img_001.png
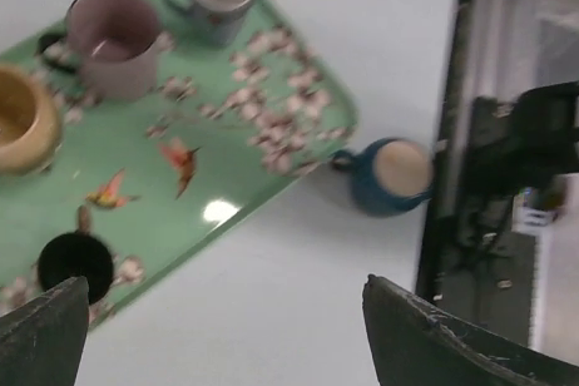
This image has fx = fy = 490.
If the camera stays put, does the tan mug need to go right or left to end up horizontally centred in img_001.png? right
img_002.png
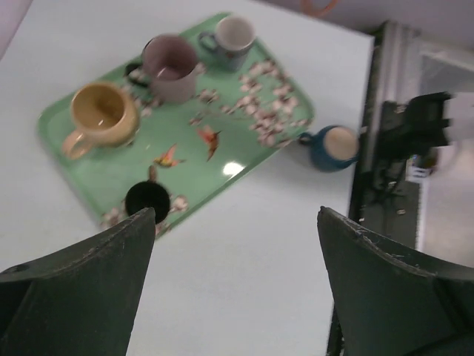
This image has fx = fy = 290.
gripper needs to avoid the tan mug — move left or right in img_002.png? right
